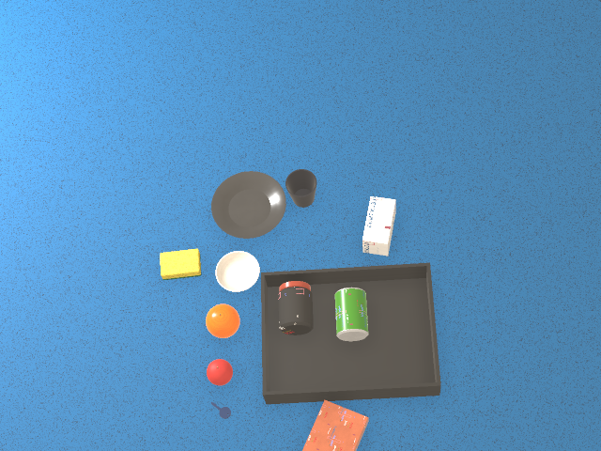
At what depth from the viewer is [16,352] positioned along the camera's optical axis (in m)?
2.625

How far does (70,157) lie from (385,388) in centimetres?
104.5

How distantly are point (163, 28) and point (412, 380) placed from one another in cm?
120.7

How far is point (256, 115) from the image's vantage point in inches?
112.68

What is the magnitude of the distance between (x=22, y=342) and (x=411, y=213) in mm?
1002

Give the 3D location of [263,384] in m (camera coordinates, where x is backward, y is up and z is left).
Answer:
(-2.463, -0.360, 0.084)

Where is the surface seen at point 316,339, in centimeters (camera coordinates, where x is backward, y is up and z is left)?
(-257.6, -27.0, -3.9)

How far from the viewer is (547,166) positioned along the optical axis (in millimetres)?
2729

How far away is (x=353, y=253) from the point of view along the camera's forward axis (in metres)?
2.668

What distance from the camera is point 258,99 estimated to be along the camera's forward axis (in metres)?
2.883

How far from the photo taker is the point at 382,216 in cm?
262.6

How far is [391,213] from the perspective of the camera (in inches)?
103.43

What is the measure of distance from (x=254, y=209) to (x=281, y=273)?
0.770ft

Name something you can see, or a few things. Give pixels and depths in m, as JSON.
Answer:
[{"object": "can", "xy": [351, 314], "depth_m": 2.517}, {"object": "sponge", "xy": [180, 264], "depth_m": 2.658}]

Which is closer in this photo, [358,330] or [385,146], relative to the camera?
[358,330]

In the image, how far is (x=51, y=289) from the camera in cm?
269.0

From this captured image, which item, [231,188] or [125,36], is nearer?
[231,188]

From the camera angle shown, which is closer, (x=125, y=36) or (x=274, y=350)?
(x=274, y=350)
